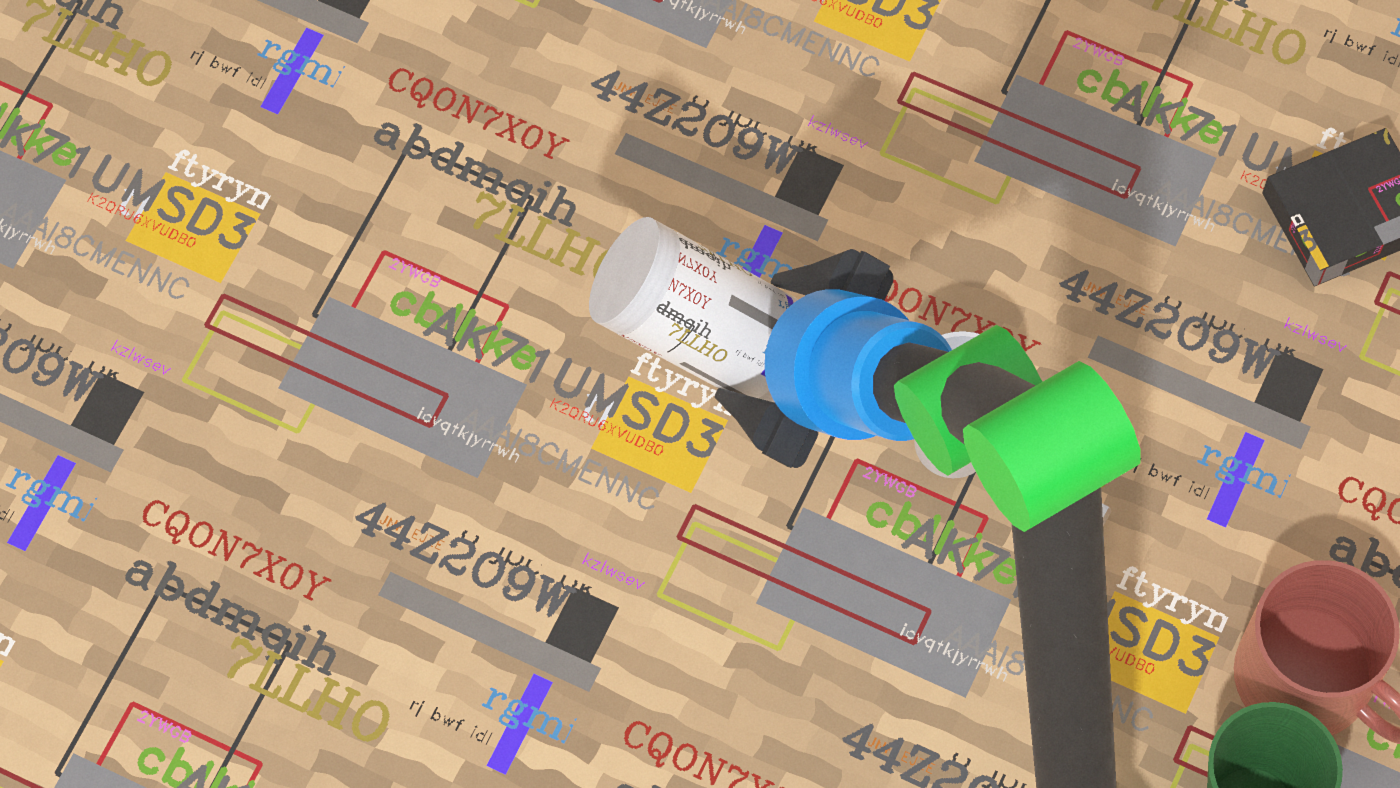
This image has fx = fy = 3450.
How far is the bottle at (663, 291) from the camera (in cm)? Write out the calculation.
True size ≈ 10.7 cm
Endpoints: (603, 259), (766, 346)
Apparent size = √((766 - 603)² + (346 - 259)²) = 185 px
Distance = focal length × true size / apparent size = 3450 × 10.7 / 185 = 199.5 cm
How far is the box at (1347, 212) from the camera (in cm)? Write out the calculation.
True size ≈ 7.8 cm
Endpoints: (1323, 153), (1368, 263)
Apparent size = √((1368 - 1323)² + (263 - 153)²) = 119 px
Distance = focal length × true size / apparent size = 3450 × 7.8 / 119 = 226.1 cm
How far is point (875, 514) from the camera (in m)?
2.173
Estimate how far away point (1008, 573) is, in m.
2.158
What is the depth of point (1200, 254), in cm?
223.8
